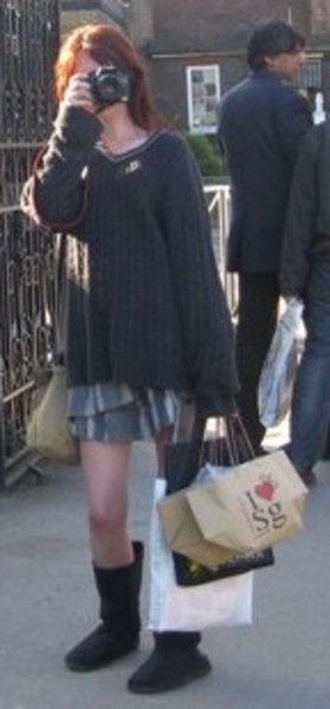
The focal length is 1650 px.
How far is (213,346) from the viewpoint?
439 centimetres

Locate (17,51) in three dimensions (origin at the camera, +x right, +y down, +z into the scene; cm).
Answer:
(-66, -136, 741)

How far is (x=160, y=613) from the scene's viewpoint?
14.5 feet

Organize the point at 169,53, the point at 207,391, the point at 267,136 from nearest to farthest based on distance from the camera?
the point at 207,391, the point at 267,136, the point at 169,53

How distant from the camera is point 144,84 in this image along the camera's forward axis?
4.52m

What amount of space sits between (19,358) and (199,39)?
37.9 metres

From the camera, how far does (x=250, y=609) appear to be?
446 cm

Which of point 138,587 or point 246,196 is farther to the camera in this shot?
point 246,196

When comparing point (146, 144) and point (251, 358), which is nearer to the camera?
point (146, 144)

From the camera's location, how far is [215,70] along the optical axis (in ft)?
145

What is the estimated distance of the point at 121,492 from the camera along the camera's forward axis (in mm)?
4543

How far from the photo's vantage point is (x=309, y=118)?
6.87m

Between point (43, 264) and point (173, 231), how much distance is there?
3.50 m

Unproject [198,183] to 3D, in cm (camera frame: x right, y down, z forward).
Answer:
(9, -46, 441)

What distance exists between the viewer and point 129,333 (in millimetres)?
4402

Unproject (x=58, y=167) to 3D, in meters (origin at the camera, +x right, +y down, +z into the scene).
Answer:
(-0.28, -0.50, 4.37)

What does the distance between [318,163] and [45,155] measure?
2.33 m

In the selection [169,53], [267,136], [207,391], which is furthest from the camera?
[169,53]

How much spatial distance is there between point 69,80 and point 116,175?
300 mm

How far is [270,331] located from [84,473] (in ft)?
9.11

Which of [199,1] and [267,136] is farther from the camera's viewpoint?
[199,1]

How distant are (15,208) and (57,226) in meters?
2.88

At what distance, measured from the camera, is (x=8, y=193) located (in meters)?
7.21
